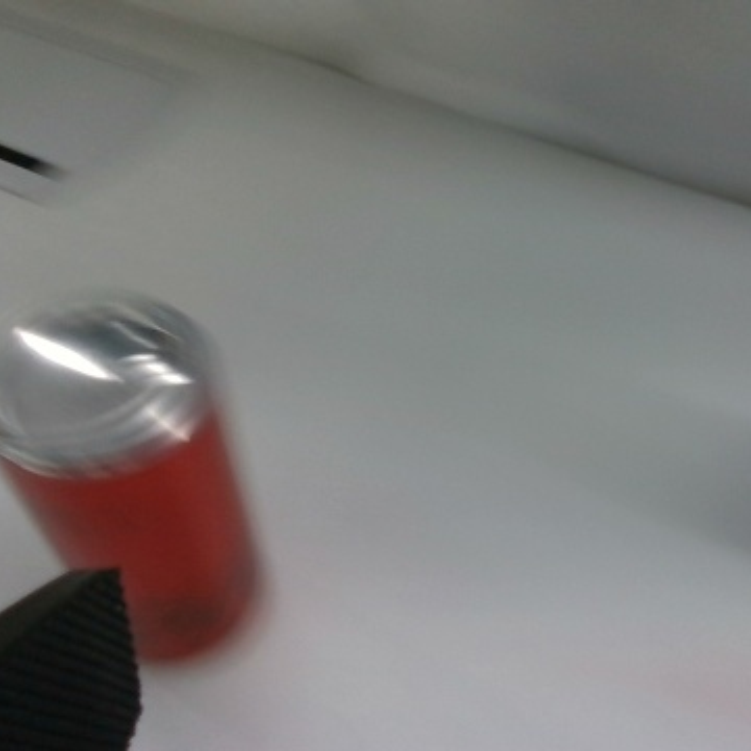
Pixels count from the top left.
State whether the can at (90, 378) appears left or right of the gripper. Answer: Left
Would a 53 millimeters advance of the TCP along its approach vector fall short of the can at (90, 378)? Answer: Yep
